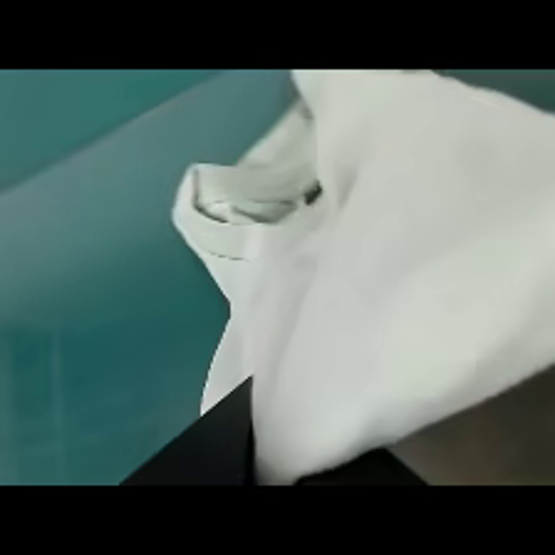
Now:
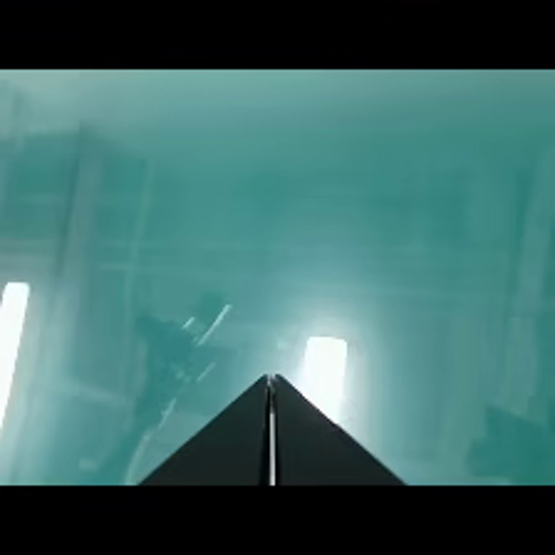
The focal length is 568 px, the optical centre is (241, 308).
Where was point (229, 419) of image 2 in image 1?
on the gripper
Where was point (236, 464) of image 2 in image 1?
on the gripper
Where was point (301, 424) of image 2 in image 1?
on the gripper
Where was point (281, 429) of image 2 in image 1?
on the gripper
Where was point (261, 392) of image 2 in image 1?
on the gripper
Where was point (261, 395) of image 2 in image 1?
on the gripper
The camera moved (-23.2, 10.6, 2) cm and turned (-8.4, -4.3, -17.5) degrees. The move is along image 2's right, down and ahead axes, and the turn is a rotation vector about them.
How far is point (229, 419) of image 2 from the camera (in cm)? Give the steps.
Match in image 1: it moves with the camera, so can't triangulate
Depth ≈ 13.4 cm
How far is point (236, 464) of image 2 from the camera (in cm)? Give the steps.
Match in image 1: it moves with the camera, so can't triangulate
Depth ≈ 11.2 cm
